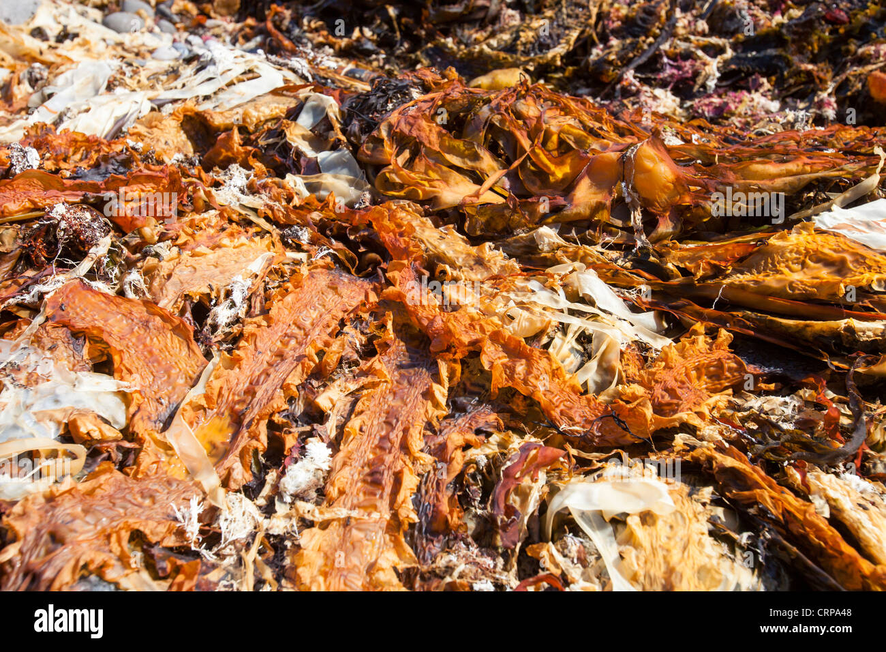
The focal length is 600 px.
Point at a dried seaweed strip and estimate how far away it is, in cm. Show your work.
Location: (374, 479)
Edge pixels: (339, 589), (416, 351)
Span in pixels = √((416 − 339)² + (589 − 351)²) = 250 px
Physical span ≈ 26.0 cm
Distance = focal length × physical span ÷ span in pixels = 600 × 26.0 ÷ 250 = 62.4 cm
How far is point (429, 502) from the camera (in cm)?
62.4
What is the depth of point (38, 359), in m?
0.68
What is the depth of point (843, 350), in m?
0.77
